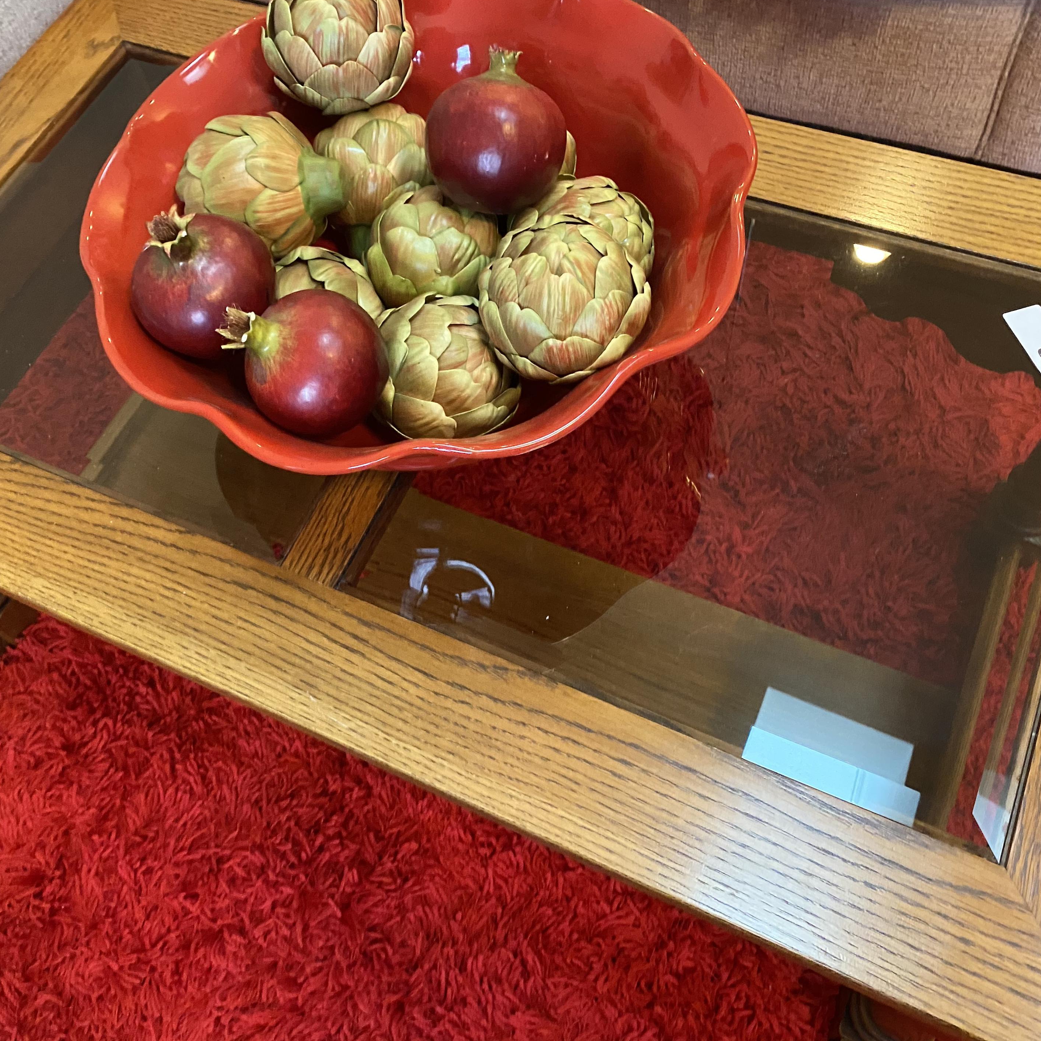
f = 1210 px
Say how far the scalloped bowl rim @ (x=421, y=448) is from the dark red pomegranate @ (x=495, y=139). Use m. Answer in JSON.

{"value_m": 0.178}

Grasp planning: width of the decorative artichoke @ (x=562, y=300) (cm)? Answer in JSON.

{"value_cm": 8.8}

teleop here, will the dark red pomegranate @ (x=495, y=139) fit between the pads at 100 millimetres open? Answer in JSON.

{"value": true}

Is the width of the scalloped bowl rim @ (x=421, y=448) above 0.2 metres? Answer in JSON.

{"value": true}

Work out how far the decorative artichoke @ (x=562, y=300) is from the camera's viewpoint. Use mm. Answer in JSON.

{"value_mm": 615}

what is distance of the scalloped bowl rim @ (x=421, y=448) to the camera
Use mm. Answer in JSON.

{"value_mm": 581}

